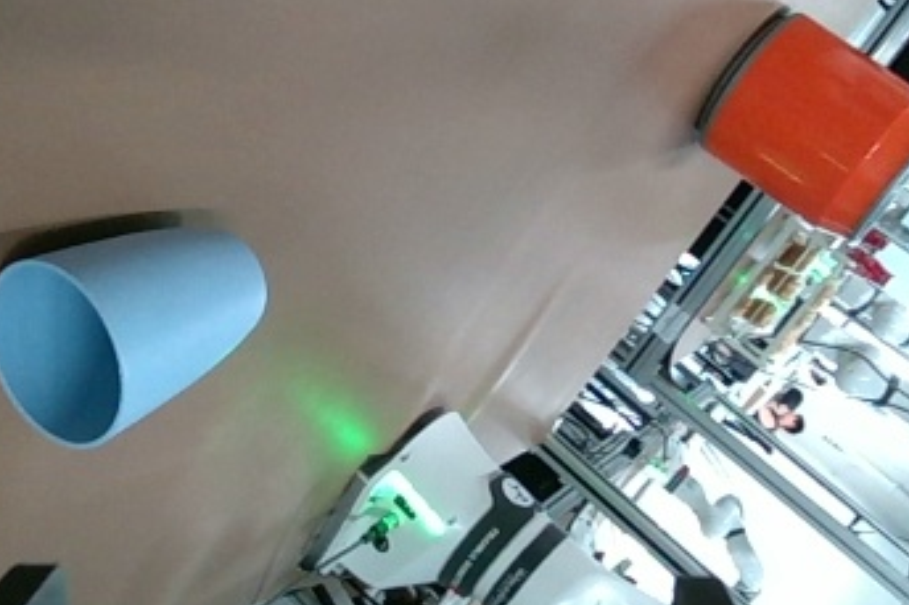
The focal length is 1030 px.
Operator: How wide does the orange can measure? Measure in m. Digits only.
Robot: 0.201
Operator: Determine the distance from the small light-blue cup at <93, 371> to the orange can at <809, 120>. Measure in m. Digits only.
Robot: 0.828
